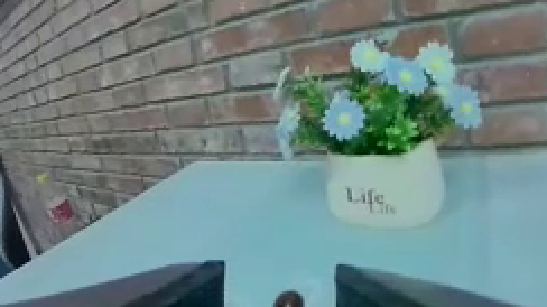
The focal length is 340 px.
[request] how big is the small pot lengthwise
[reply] I make the small pot about 11.4 cm.
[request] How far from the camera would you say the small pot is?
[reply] Estimated at 29.8 cm.
